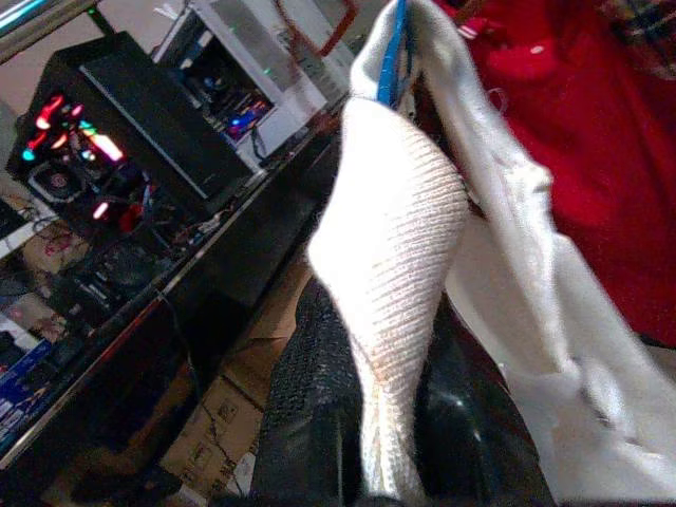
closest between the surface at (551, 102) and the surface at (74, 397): the surface at (551, 102)
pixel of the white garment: (391, 276)
